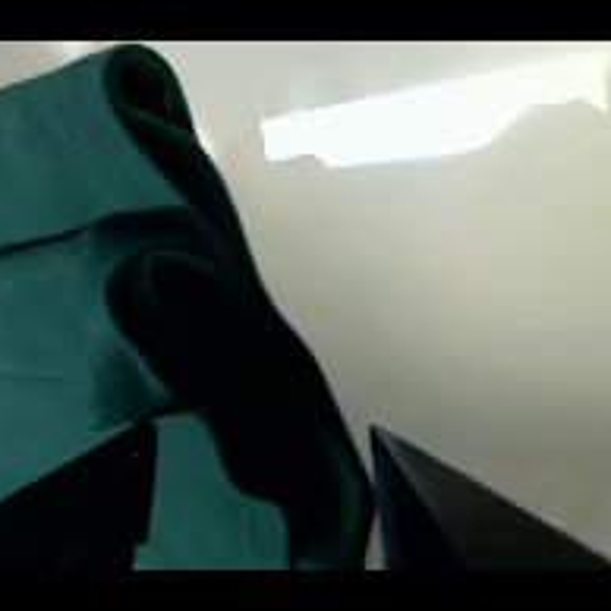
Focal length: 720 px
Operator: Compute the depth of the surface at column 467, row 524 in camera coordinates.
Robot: 0.114 meters, roughly.
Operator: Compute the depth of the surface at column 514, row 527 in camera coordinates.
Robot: 0.112 meters, roughly.
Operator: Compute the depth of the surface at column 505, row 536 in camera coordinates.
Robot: 0.109 meters, roughly.
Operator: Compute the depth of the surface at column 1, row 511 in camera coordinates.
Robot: 0.111 meters, roughly.
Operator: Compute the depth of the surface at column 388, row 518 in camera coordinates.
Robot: 0.149 meters, roughly.
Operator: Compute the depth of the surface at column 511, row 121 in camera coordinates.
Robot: 0.139 meters, roughly.
